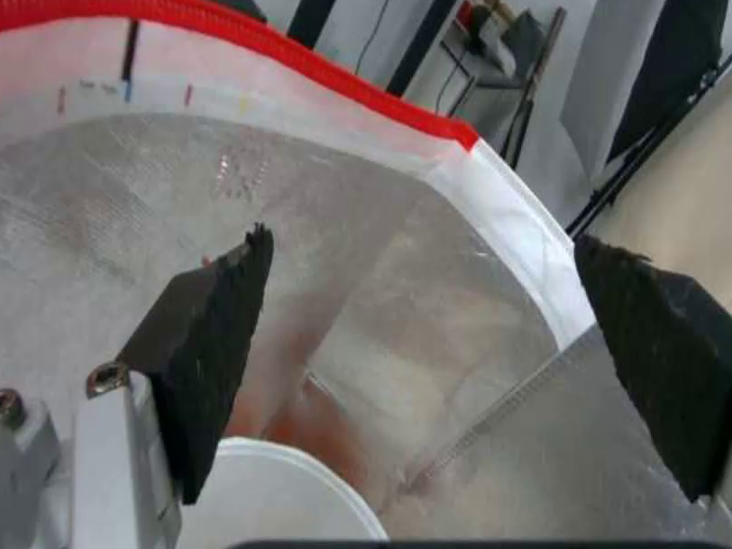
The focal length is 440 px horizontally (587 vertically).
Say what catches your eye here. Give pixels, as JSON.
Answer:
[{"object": "white bowl", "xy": [269, 502]}]

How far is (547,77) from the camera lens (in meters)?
2.312

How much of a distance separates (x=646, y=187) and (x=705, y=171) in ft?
0.297

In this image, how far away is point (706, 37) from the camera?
49.43 inches

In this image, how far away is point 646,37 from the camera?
1157 millimetres

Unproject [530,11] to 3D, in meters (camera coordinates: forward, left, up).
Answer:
(2.069, -0.811, 0.974)

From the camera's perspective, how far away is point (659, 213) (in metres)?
0.714

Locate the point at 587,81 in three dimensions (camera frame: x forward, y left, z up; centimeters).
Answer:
(150.8, -79.8, 52.2)

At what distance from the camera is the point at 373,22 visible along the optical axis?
109.0cm

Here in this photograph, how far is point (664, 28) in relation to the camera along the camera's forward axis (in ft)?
3.807

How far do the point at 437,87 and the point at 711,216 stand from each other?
1.049 m

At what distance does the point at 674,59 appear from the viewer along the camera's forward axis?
1.249 m

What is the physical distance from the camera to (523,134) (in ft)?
7.586

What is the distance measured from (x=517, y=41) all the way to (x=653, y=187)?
148.9 cm
